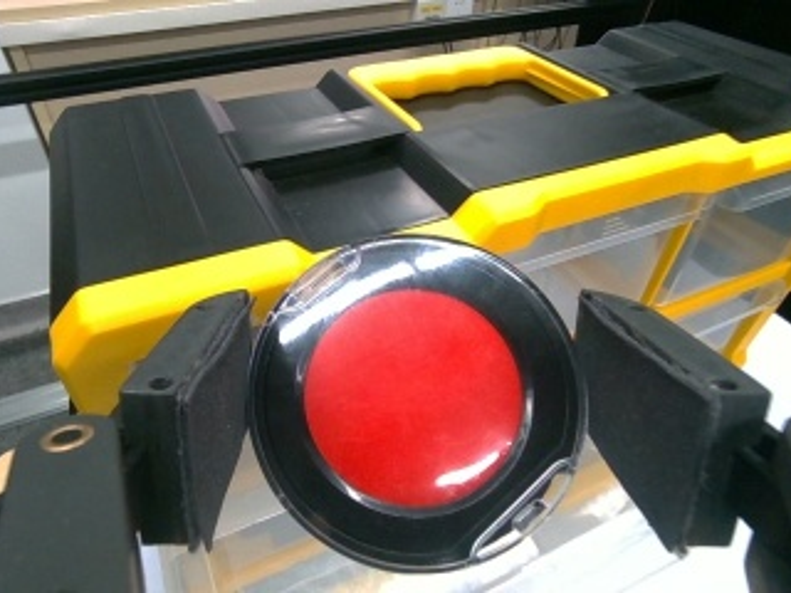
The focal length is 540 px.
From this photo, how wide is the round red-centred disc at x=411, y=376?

3.4 cm.

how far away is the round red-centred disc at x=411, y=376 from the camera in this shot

8.4 cm.

